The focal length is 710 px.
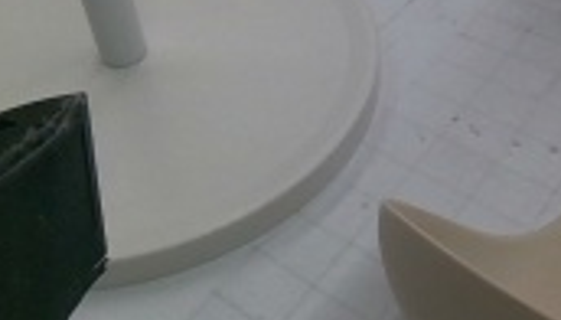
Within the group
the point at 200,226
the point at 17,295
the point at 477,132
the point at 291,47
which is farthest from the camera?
the point at 291,47

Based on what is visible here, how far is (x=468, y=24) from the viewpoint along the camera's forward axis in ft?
1.022

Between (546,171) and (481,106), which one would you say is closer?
(546,171)

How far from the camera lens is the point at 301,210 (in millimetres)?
249

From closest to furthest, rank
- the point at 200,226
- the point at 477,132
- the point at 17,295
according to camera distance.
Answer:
the point at 17,295, the point at 200,226, the point at 477,132

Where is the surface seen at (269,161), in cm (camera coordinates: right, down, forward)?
(-0.3, 0.0, 25.1)

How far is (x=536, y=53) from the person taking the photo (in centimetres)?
29.4

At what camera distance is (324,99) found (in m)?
0.270

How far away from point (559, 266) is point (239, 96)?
131 mm

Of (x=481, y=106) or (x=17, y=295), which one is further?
(x=481, y=106)

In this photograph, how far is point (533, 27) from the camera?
1.006 feet

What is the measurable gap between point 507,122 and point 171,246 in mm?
134

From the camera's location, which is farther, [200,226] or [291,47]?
[291,47]

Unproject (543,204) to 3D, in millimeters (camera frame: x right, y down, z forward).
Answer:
(92, 16, 240)

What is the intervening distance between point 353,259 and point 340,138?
4.6cm

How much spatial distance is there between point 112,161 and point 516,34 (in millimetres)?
179

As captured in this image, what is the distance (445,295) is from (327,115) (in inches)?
4.55

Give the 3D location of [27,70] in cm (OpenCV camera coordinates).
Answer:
(-10.0, -3.7, 29.6)

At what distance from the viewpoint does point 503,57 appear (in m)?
0.294

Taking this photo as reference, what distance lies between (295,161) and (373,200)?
31 millimetres

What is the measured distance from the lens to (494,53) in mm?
296

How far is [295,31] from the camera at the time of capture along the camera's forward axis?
0.300 meters

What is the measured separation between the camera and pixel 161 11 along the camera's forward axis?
316mm
